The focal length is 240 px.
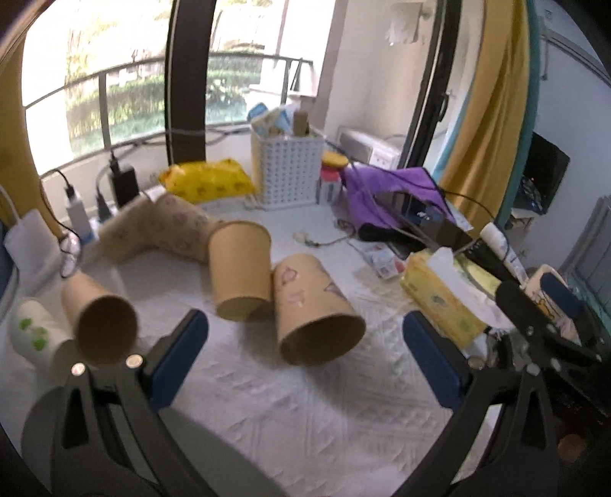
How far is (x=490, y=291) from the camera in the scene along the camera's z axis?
200 millimetres

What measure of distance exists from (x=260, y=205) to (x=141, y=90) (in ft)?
5.394

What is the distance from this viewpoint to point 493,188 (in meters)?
0.665

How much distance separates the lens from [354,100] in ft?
6.212

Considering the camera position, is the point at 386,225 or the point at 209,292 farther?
the point at 386,225

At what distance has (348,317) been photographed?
0.610 ft

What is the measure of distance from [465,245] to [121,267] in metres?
0.455

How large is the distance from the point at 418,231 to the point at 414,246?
24 mm

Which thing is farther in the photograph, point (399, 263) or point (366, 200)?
point (366, 200)

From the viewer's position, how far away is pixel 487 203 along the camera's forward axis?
706mm

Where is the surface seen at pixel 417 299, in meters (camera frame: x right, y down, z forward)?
(0.134, 0.060, 0.244)

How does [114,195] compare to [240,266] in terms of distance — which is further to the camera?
[114,195]

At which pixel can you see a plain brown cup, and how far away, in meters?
[240,273], 0.191 meters

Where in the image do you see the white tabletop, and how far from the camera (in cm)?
(306, 413), 15.5 cm

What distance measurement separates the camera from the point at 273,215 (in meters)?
0.348

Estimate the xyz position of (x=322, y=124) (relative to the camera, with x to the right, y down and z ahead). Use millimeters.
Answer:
(183, -1144, 1960)

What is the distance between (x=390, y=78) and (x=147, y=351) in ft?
7.681

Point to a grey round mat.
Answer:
(214,459)

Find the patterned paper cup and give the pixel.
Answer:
(315, 308)

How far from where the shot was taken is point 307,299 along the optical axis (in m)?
0.165

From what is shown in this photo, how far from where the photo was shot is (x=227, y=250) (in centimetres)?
20.3
